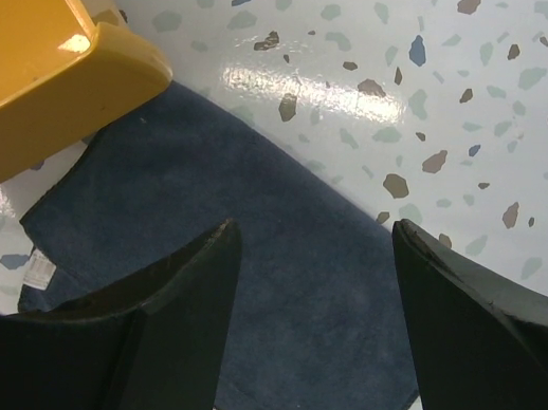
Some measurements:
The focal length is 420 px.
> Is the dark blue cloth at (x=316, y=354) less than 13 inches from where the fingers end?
yep
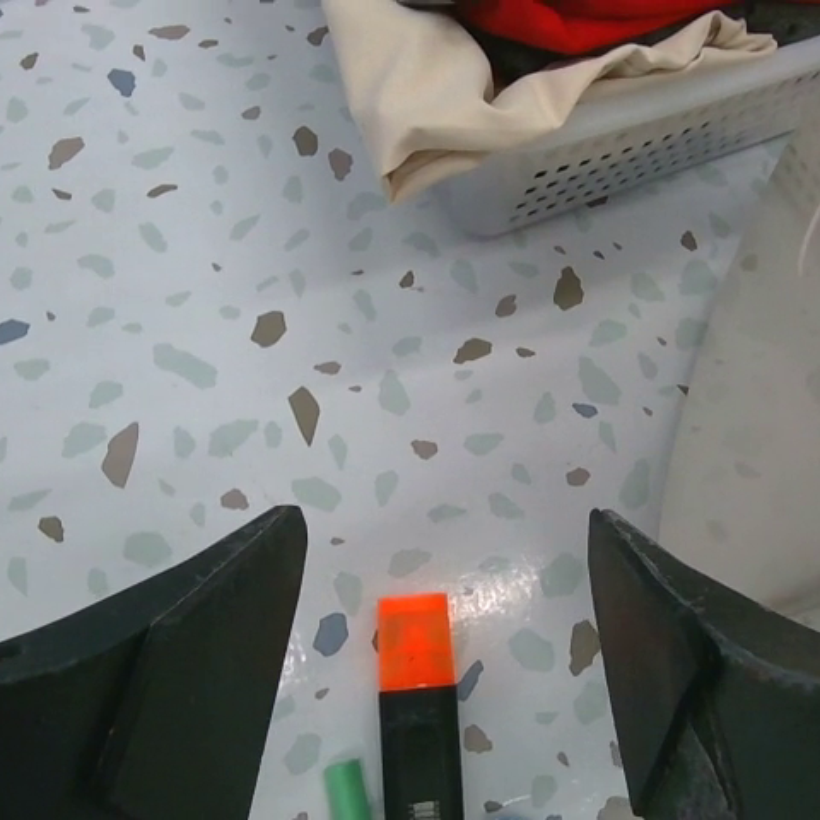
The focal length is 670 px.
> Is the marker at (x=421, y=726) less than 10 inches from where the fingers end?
yep
